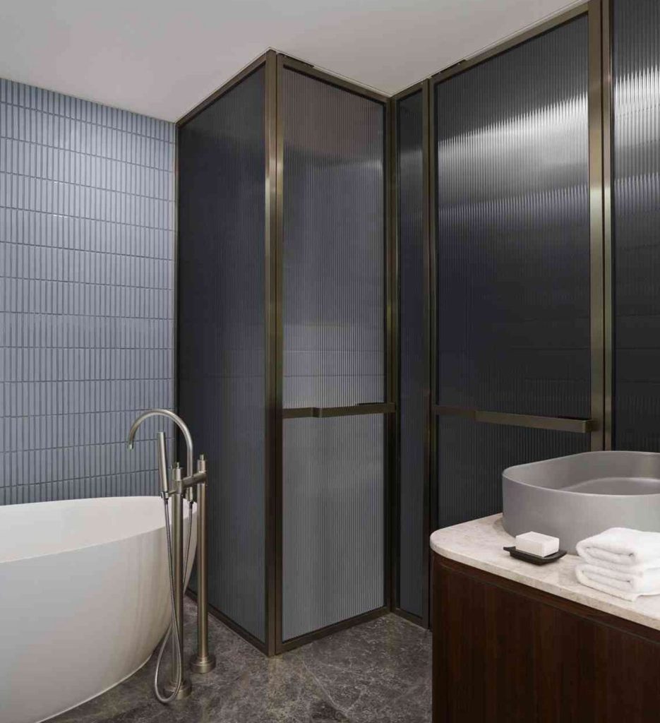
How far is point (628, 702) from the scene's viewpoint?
1.18 metres

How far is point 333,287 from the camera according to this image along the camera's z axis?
275cm

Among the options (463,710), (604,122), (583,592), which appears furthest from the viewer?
(604,122)

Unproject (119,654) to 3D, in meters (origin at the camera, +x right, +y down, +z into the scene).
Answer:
(-0.78, 1.08, 2.21)

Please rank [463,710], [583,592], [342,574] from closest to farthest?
[583,592] → [463,710] → [342,574]

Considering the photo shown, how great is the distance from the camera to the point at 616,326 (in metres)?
2.02

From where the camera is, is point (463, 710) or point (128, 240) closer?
point (463, 710)

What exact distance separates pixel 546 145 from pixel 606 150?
251 millimetres

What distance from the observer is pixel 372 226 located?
113 inches

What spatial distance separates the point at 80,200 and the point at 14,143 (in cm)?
36

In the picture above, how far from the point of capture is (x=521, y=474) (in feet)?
6.10

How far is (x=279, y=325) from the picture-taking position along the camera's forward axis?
2.56 m

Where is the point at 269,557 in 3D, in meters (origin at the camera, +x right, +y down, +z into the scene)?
(-0.26, 0.84, 2.55)

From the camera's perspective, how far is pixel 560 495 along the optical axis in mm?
1519

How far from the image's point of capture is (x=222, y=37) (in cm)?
238

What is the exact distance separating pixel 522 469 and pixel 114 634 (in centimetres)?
155

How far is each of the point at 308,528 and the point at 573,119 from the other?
77.2 inches

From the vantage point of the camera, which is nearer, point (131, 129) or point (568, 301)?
point (568, 301)

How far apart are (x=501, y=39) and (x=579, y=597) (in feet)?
6.90

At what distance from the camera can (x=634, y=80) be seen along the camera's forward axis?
1970 millimetres

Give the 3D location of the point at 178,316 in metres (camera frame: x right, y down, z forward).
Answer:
(-0.84, -0.25, 3.29)

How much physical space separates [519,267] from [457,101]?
83cm

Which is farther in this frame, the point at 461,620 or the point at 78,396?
the point at 78,396
